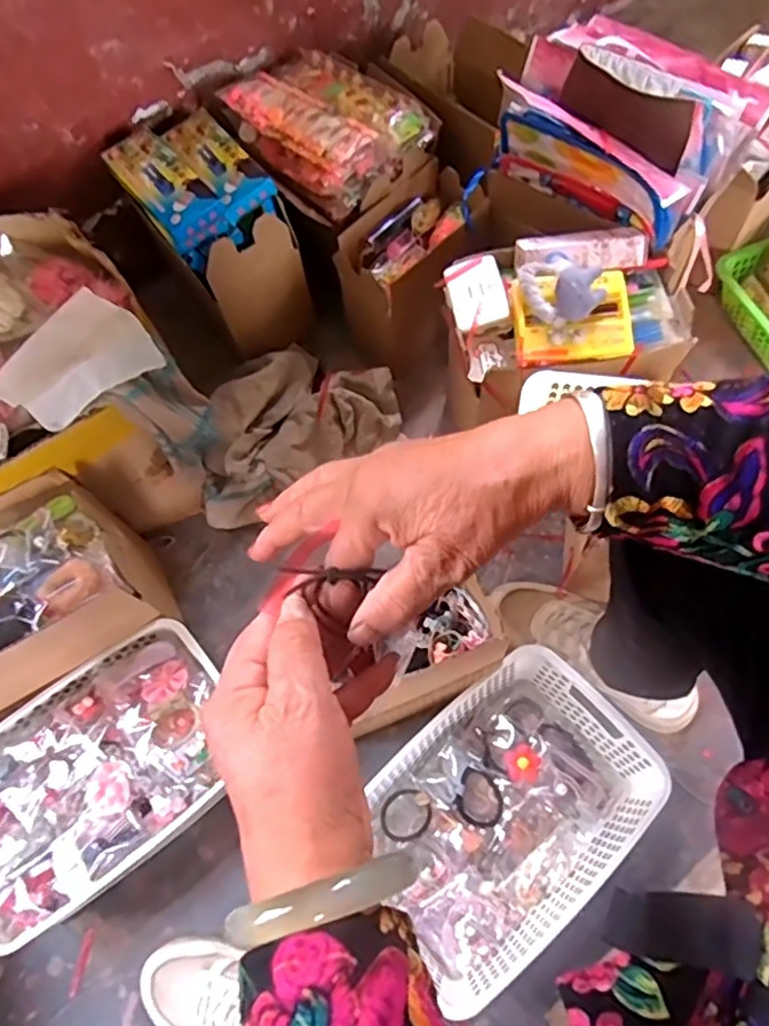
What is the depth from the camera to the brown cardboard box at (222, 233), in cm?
89.6
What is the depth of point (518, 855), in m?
0.614
